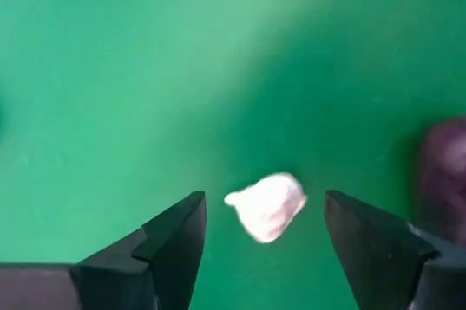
the small white garlic bulb from gripper fingertips ... 22 millimetres
